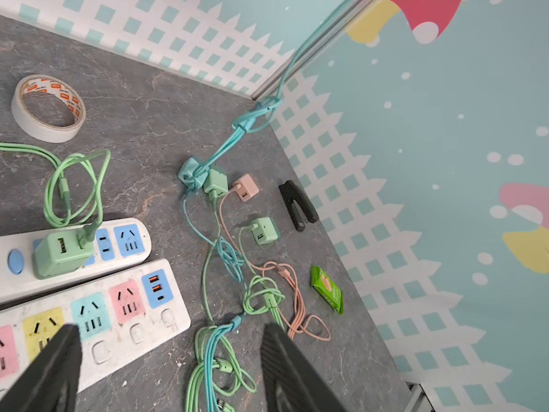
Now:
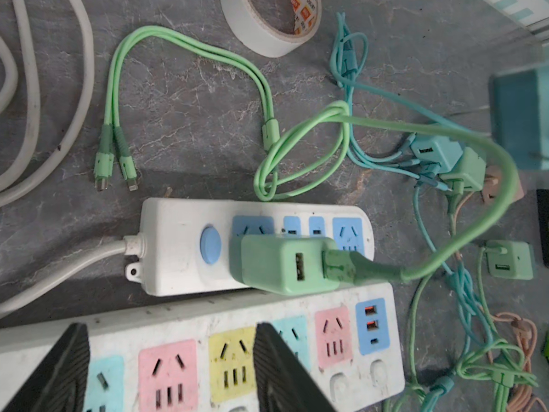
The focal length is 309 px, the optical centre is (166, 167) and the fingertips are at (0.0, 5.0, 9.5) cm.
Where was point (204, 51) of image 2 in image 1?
[3, 147]
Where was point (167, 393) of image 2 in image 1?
out of view
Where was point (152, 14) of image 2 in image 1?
out of view
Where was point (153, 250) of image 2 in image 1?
out of view
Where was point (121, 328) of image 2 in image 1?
out of view
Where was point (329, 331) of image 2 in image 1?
[122, 298]
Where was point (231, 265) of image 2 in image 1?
[34, 270]
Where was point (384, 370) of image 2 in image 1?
[171, 314]
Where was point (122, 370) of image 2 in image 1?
out of view
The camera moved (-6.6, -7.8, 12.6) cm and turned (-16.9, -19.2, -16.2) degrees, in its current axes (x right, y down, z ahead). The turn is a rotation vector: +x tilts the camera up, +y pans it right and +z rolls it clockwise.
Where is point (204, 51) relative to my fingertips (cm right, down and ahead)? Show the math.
In image 1: (3, 147)
Lens distortion: small
Without the rotation = (3, 147) rotated by (16.9, 19.2, 16.2) degrees = (135, 28)
Parallax in x = 135 − 204 = -69 px
Pixels from centre = 135 − 166 = -31 px
Depth = (focal length × move right − pixels from centre × move ahead) / parallax = (309 × (-6.6) − (-31) × 12.6) / (-69) = (-2039.4 − (-390.6)) / (-69) = -1648.8 / (-69) = 23.9 cm
Right of the camera ≈ 2.9 cm
Down from the camera ≈ -8.4 cm
From the fingertips = (right, down, depth) − fingertips = (2.9, -8.4, 23.9) − (0.0, 5.0, 9.5) = (2.9, -13.4, 14.4) cm
Would the fingertips close on that exact spot? no
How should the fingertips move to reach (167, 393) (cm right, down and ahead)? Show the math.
In image 1: out of view, so can't triangulate
Depth by eye ≈ 15.9 cm
Right of the camera ≈ 0.0 cm
Down from the camera ≈ 10.9 cm
From the fingertips = (right, down, depth) − fingertips = (0.0, 10.9, 15.9) − (0.0, 5.0, 9.5) = (0.0, 5.9, 6.4) cm
Would the fingertips close on that exact spot? no
